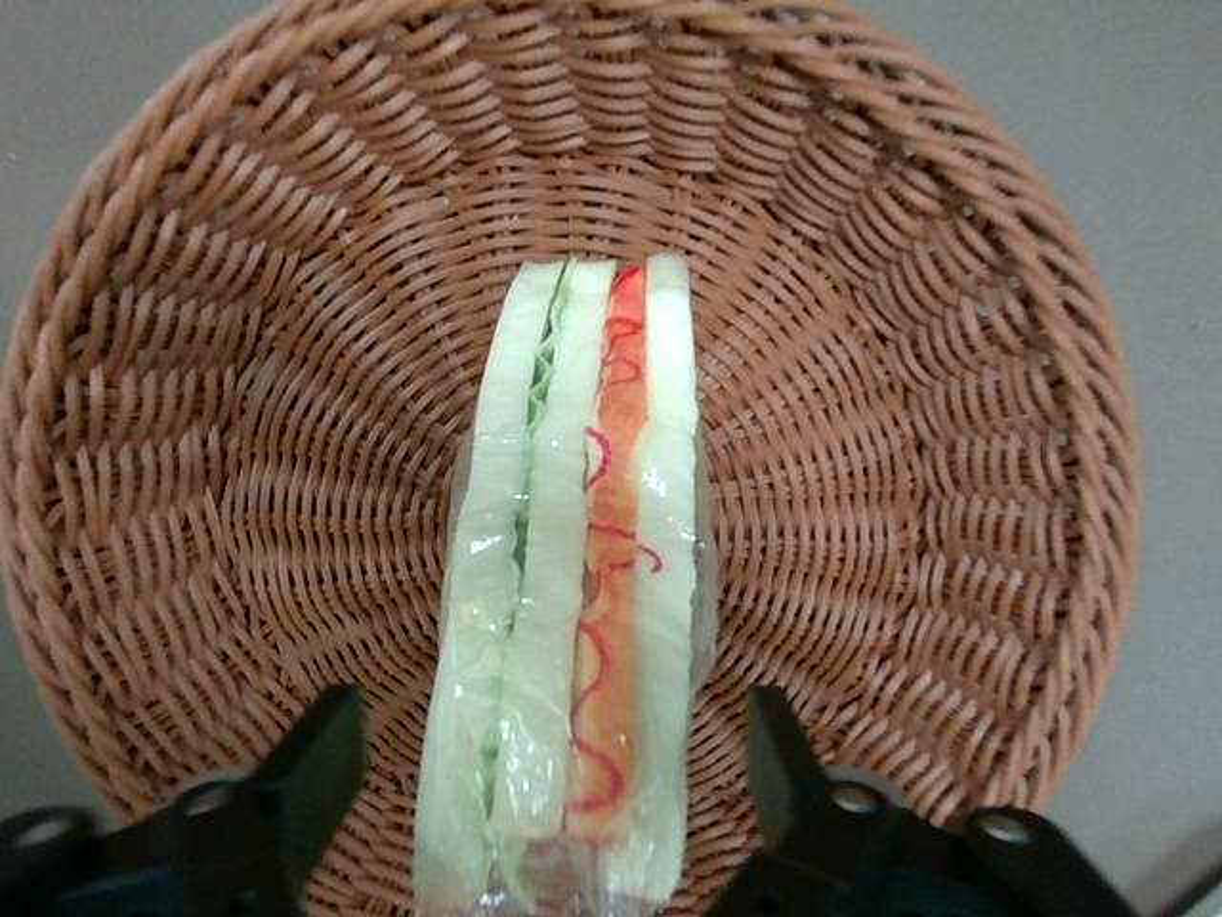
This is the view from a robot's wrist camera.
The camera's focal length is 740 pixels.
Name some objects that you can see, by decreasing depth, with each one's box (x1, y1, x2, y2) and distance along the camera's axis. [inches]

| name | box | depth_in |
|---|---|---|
| brown wicker basket | [0, 0, 1138, 913] | 8.9 |
| wrapped sandwich | [412, 254, 714, 915] | 5.5 |

